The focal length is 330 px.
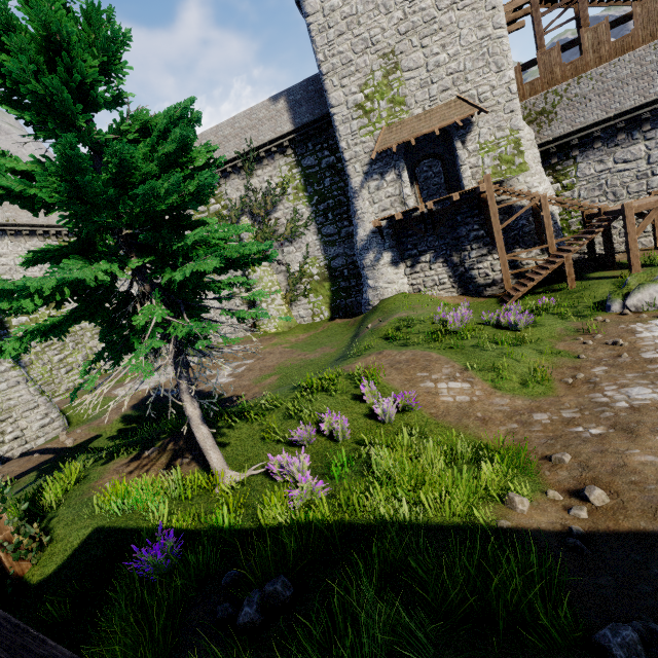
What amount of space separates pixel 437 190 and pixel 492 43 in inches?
402

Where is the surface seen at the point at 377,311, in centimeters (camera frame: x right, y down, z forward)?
(290, -107, 1955)

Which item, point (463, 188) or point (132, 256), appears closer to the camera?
point (132, 256)

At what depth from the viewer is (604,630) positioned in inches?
98.7

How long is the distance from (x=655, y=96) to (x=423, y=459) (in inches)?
904

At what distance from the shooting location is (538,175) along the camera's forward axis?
18.2 m

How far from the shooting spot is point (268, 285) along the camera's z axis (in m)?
26.3

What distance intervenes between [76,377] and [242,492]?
26.6m

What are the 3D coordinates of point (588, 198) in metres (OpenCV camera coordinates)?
(15.23, -7.63, 19.30)

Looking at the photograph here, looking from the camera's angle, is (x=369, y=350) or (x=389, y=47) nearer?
(x=369, y=350)

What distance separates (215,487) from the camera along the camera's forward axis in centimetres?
709

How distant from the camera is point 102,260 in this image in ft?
18.5

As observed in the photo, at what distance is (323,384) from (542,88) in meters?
21.7

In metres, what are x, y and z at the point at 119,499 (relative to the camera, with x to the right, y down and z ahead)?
(-4.06, 3.30, 6.38)

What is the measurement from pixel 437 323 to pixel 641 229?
381 inches

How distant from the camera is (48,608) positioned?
14.9 feet

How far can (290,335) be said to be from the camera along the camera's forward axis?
24812mm

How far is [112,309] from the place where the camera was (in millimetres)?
7262

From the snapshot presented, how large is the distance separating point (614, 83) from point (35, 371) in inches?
1571

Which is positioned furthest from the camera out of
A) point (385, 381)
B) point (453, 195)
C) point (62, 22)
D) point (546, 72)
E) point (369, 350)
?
point (546, 72)

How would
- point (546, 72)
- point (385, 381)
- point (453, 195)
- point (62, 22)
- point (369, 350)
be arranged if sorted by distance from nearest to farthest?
point (62, 22)
point (385, 381)
point (369, 350)
point (453, 195)
point (546, 72)

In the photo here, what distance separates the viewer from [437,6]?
1728 centimetres

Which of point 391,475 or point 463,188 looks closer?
point 391,475
